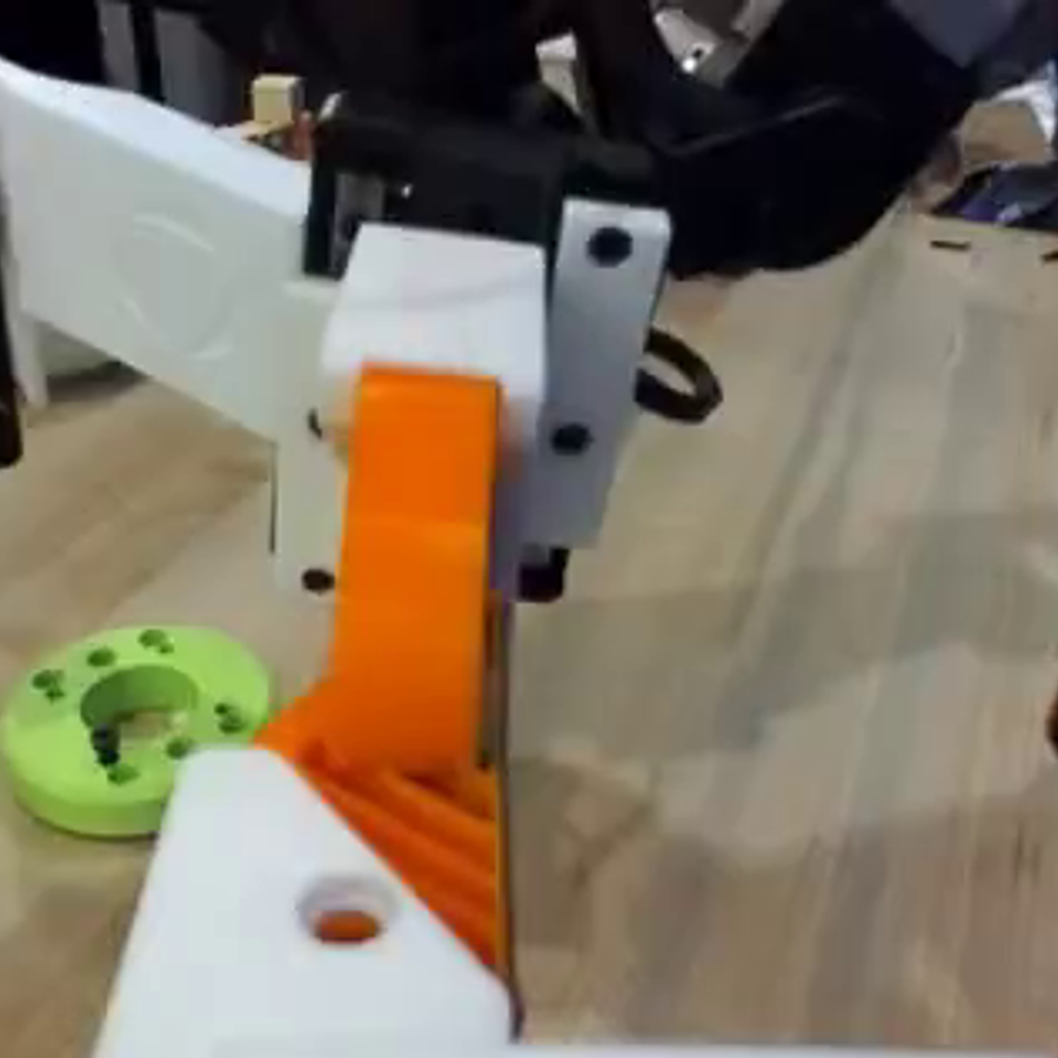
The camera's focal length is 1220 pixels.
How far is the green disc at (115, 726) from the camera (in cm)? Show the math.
Real size ≈ 8.9 cm
Endpoints: (28, 812), (215, 630)
Size in pixels = √((215 − 28)² + (812 − 630)²) = 261 px
Depth = focal length × real size ÷ size in pixels = 1220 × 8.9 ÷ 261 = 41.6 cm
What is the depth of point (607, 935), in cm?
35.6
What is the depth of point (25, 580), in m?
0.490
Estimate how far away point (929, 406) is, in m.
0.645
